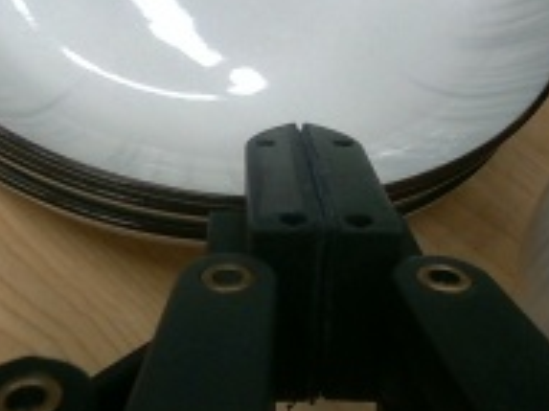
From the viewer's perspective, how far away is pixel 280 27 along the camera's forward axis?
0.180 metres

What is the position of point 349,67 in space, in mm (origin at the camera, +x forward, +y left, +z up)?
(178, -21, 40)

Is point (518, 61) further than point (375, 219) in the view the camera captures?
Yes

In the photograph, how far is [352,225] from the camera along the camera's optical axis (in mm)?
79

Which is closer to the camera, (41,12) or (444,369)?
(444,369)

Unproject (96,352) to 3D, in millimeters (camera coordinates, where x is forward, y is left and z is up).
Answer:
(132, 38, -31)

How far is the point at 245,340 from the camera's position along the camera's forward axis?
62mm

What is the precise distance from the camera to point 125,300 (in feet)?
0.457

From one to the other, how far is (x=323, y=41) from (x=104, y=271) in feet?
0.298

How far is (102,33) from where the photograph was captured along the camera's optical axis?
0.167 meters

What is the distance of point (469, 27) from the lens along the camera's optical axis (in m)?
0.179

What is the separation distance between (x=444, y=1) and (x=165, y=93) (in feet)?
0.290

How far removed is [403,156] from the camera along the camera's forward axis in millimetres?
146

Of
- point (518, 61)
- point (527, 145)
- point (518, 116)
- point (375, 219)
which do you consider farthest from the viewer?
point (527, 145)

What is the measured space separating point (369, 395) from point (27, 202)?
10.0 centimetres

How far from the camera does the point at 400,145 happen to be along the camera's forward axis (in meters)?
0.156

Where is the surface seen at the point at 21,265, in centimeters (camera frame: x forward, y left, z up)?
(13.8, 5.7, -1.3)

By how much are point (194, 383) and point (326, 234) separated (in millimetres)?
28

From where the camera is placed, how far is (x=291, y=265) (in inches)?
3.08

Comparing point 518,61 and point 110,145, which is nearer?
point 110,145

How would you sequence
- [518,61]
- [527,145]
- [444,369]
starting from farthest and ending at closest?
1. [527,145]
2. [518,61]
3. [444,369]

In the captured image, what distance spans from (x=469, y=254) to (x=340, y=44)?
68 millimetres
